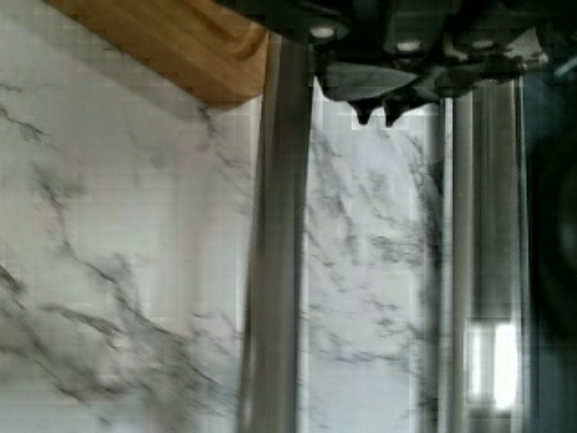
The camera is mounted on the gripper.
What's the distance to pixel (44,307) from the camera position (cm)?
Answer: 19.6
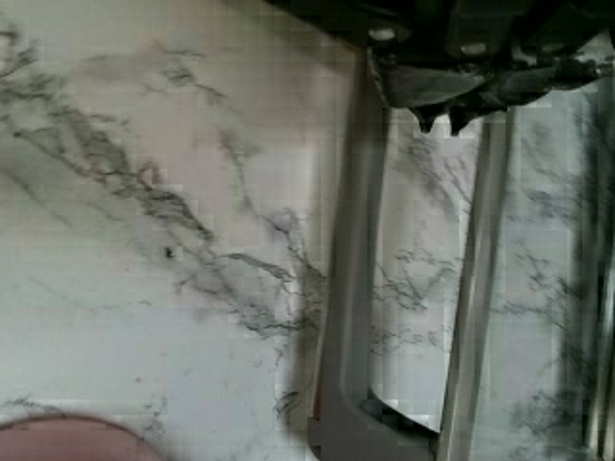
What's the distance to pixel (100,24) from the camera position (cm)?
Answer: 21.4
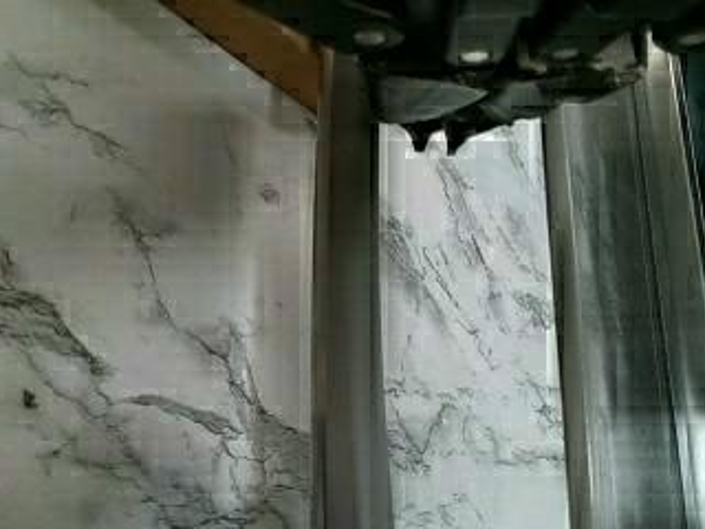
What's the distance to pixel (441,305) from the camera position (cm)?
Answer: 24.9
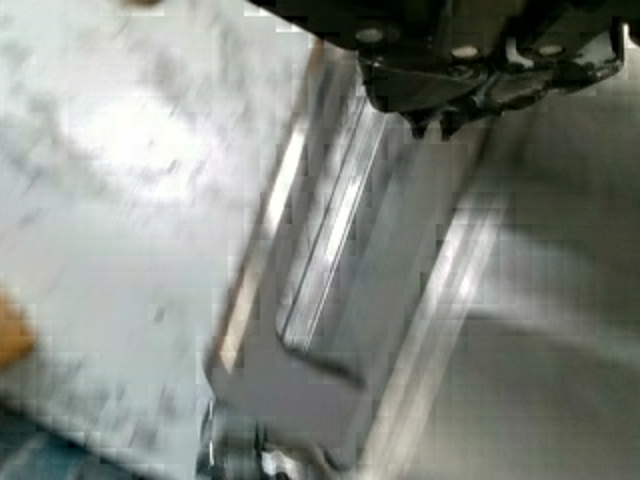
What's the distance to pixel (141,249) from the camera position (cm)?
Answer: 40.9
